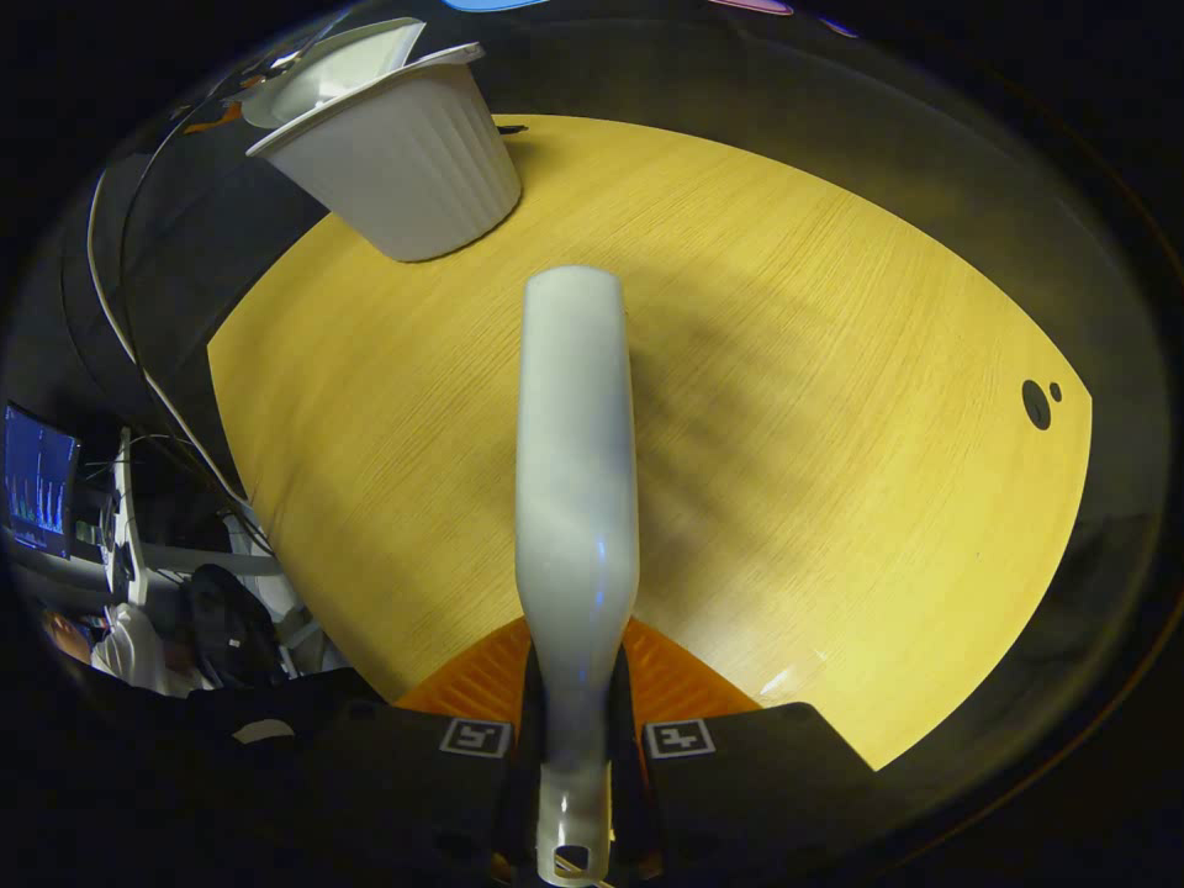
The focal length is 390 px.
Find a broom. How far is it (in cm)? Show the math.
Position in the image: (576, 469)
Endpoints: (517, 577), (637, 575)
Span in the image = √((637 − 517)² + (577 − 575)²) = 120 px
True span ≈ 3.3 cm
Distance = focal length × true span ÷ span in the image = 390 × 3.3 ÷ 120 = 10.7 cm
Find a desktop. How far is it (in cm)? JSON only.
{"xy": [829, 432], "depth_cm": 23.1}
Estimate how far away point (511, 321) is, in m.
0.297
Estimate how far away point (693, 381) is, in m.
0.258
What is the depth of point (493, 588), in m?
0.261
